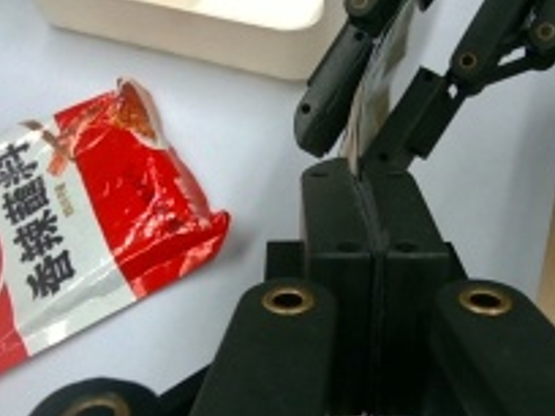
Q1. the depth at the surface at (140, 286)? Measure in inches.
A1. 12.2in

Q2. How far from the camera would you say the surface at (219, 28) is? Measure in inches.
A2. 14.1in

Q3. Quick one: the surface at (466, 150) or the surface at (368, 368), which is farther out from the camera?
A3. the surface at (466, 150)

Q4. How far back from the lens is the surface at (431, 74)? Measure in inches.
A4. 6.8in

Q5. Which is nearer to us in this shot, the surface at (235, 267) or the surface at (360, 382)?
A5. the surface at (360, 382)

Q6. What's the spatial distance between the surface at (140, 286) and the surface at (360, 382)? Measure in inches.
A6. 9.3in

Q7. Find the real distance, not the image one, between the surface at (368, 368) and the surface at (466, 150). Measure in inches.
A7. 11.0in

